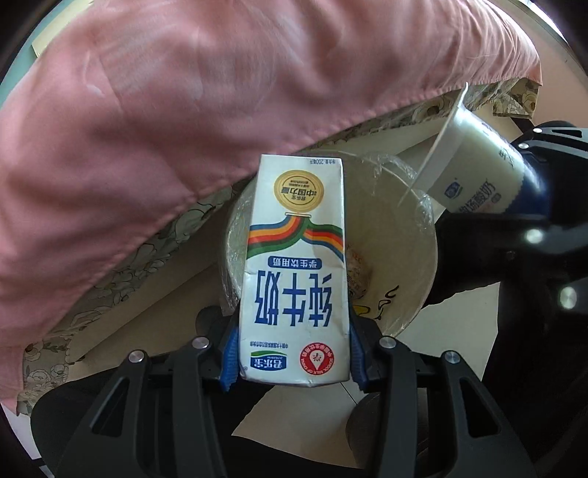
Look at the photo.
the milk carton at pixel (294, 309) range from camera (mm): 96
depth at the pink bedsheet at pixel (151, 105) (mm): 70
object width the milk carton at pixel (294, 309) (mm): 46
